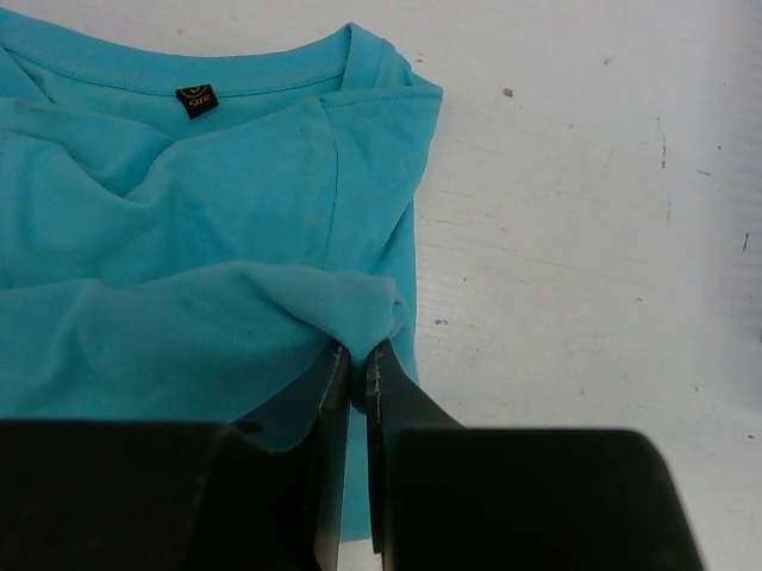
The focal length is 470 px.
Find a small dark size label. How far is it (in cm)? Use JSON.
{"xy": [199, 100], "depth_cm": 22.3}
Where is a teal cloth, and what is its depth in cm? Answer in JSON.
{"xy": [186, 258], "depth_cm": 21.5}
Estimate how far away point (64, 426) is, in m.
0.034
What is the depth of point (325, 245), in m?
0.231
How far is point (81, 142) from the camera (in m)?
0.208
